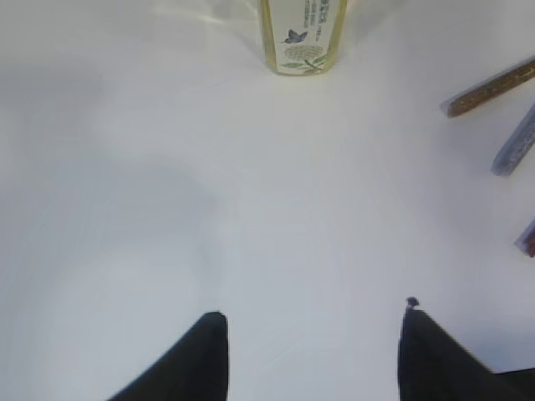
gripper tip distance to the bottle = 260 millimeters
